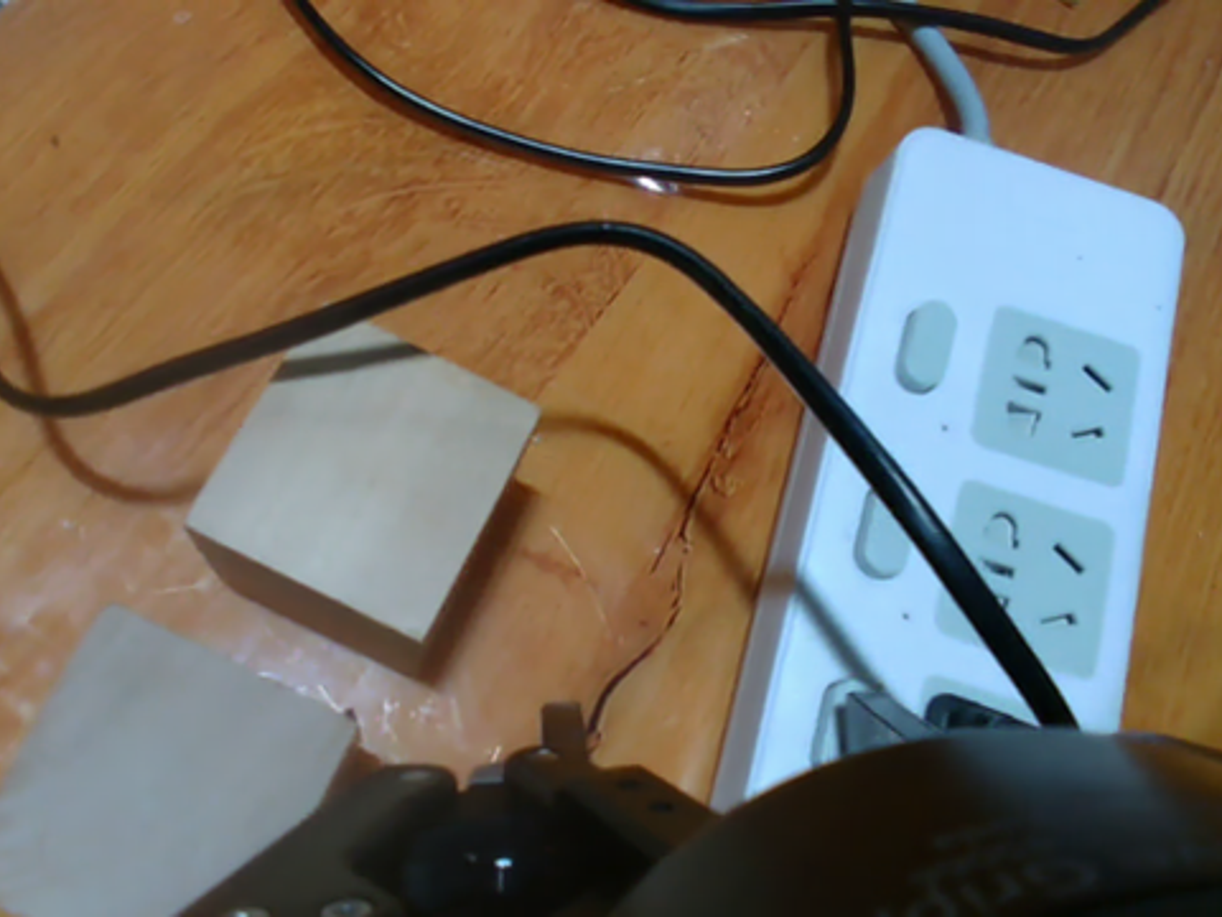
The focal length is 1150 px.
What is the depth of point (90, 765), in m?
0.187
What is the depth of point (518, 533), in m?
0.261
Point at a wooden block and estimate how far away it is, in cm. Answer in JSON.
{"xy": [365, 469], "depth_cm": 21.0}
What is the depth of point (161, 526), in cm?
25.3
